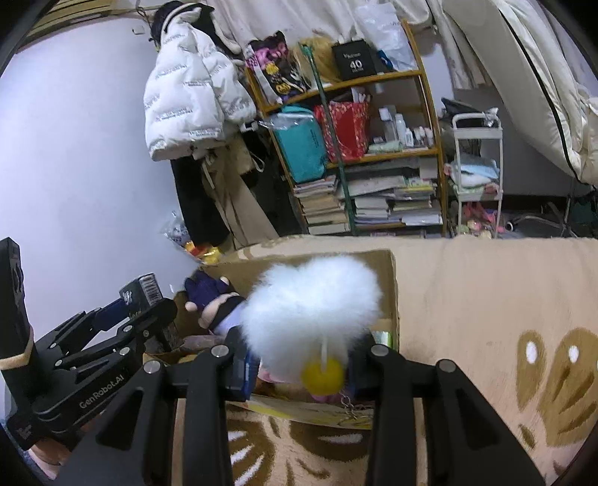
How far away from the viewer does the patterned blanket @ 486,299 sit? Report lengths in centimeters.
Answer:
The camera is 22.3cm from the patterned blanket @ 486,299.
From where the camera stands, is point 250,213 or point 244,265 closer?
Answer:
Point 244,265 is in front.
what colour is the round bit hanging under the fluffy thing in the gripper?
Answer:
It's yellow.
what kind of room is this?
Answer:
looks like a bedroom
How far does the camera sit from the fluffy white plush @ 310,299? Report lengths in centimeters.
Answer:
8.6cm, roughly.
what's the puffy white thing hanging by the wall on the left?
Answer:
It's a white puffer jacket.
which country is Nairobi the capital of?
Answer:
Kenya
